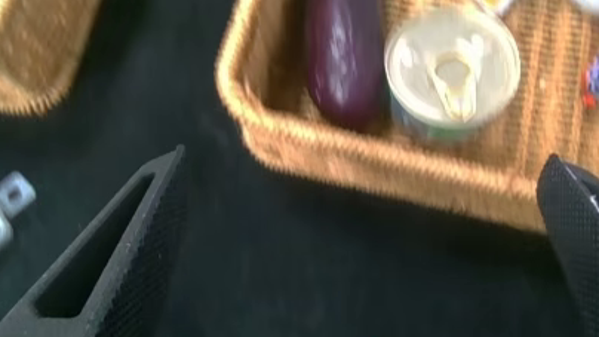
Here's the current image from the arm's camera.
Distance from the spot at pixel [570, 0] to the spot at pixel [361, 126]? [meters] Reply in plain English. -> It comes to 0.160m.
Taking 0.62m as the threshold, is the spot at pixel [390, 196] beyond it from the camera? -> No
In this photo, does the spot at pixel [361, 126] lie less than 0.4m from the point the shot was taken from? -> Yes
